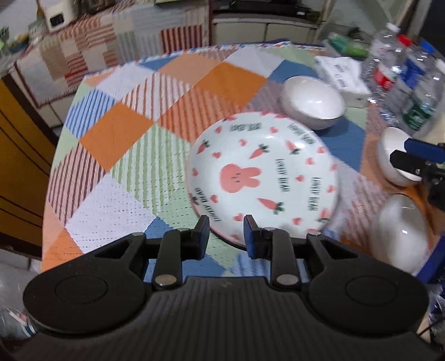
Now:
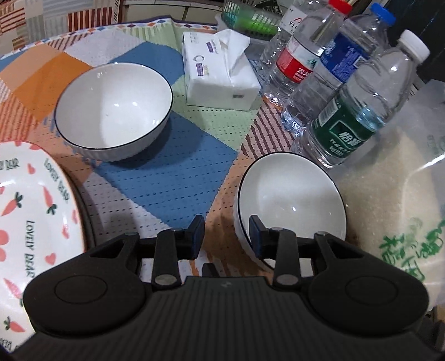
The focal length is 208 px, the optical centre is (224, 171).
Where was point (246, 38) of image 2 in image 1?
[358, 63]
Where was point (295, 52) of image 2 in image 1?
[384, 71]
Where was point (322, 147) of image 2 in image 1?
[406, 125]
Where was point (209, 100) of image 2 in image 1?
[346, 101]
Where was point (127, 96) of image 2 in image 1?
[309, 96]
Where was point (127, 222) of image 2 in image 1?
hidden
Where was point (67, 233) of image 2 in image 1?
[312, 161]
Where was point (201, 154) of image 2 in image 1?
[350, 130]
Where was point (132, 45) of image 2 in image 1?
[278, 61]
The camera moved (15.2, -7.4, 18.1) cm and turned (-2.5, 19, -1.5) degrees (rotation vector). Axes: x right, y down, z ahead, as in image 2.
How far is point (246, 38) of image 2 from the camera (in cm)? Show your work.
In image 1: (358, 63)
Lens distortion: too large to triangulate
Depth ≈ 24.3 cm
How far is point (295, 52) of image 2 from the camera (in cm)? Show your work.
In image 1: (384, 71)
Lens distortion: too large to triangulate
Depth ≈ 24.1 cm
